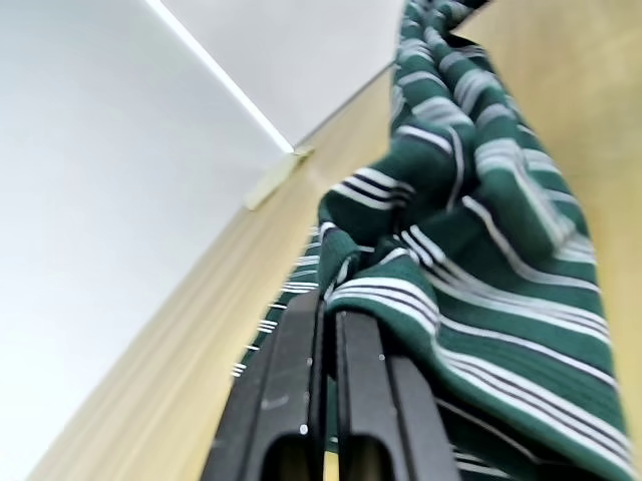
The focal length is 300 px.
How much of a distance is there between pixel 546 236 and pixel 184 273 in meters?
0.762

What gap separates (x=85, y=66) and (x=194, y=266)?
0.514m

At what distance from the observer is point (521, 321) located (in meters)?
0.086

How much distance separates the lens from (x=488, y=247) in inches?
3.66

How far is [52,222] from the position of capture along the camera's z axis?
1.914 feet

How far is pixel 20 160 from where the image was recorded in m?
0.571

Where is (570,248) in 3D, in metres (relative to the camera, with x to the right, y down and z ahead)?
(0.077, -0.004, 0.096)

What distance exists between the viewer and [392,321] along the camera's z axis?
6.2 centimetres

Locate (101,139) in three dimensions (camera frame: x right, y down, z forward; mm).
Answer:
(-497, -267, 676)

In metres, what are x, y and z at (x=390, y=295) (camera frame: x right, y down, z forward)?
(0.014, 0.008, 0.066)

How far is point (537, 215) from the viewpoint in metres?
0.091

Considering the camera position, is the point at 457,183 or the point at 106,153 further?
the point at 106,153

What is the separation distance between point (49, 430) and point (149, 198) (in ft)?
1.599

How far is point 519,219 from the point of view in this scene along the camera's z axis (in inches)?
3.53

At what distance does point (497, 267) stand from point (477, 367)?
0.033m

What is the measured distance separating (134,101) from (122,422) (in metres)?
0.721

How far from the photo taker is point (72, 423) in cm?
54.8

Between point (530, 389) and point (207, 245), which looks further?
point (207, 245)

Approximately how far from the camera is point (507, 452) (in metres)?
0.069

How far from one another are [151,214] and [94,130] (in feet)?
0.697

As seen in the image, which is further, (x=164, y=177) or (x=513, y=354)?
(x=164, y=177)
